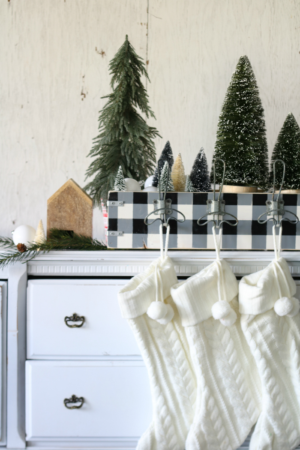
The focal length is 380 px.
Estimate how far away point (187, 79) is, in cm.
125.7
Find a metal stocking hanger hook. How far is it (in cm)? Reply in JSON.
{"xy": [217, 204], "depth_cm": 86.5}
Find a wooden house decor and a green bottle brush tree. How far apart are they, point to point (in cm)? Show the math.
Wooden house decor: at (70, 209), depth ≈ 94.7 cm
Green bottle brush tree: at (242, 132), depth ≈ 92.9 cm
Difference in the image plane ≈ 46.1 cm
Depth difference = 94.7 - 92.9 = 1.8 cm
Straight-line distance = sqrt(difference in the image plane^2 + depth difference^2) = sqrt(46.1^2 + 1.8^2) = 46.1 cm
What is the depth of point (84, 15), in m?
1.244
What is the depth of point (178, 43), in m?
1.248
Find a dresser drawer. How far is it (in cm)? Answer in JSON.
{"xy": [98, 394], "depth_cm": 86.9}
